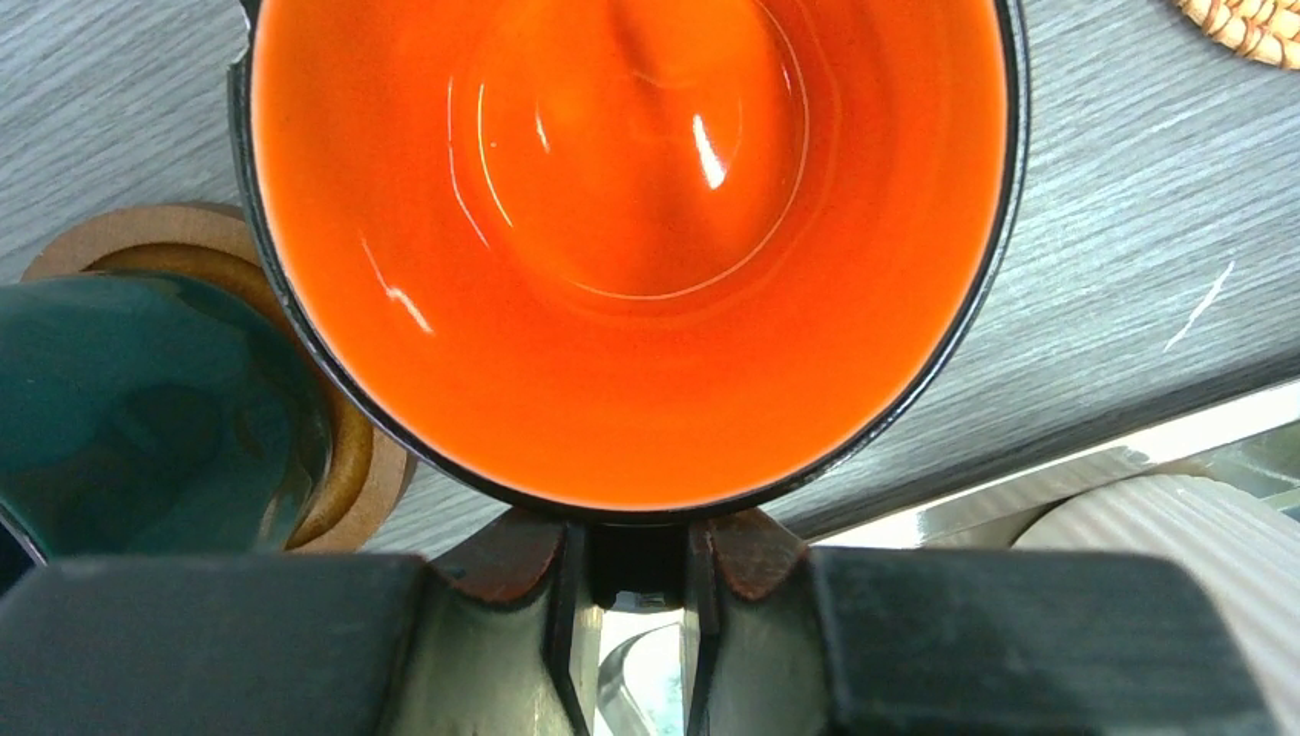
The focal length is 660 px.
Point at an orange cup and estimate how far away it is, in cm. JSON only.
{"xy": [629, 218], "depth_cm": 15.2}
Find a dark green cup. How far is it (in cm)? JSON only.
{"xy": [164, 413], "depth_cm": 12.2}
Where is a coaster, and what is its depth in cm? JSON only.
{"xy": [178, 238], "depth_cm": 16.2}
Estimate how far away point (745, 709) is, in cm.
6.2
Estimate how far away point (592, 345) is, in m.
0.132
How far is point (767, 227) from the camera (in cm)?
14.8
